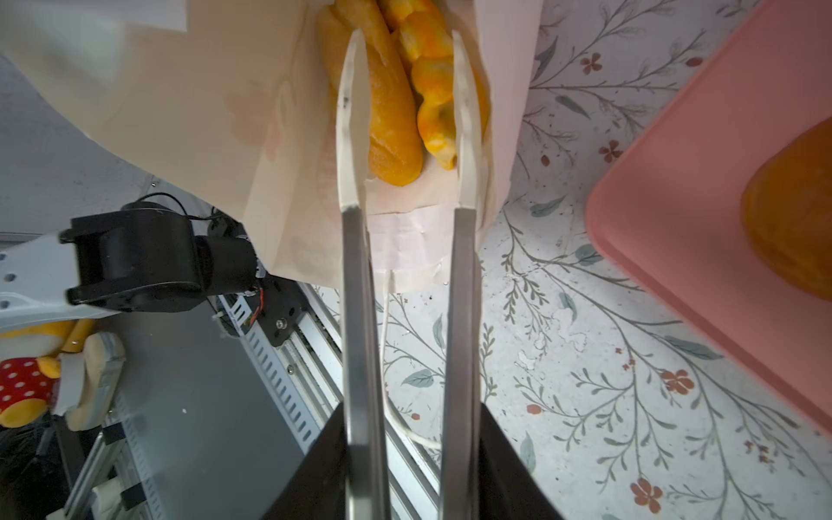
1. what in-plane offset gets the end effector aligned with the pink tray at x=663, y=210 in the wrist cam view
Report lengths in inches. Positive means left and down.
(-6.4, -1.0)
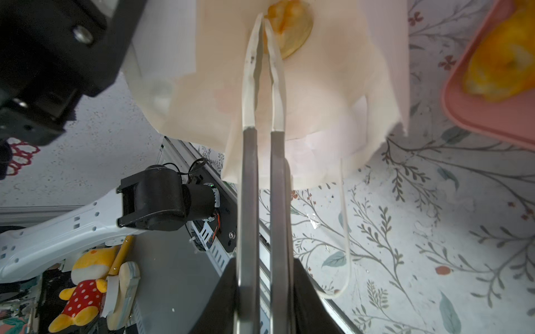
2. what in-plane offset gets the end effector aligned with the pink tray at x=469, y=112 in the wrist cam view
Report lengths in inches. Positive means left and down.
(-7.3, -2.0)
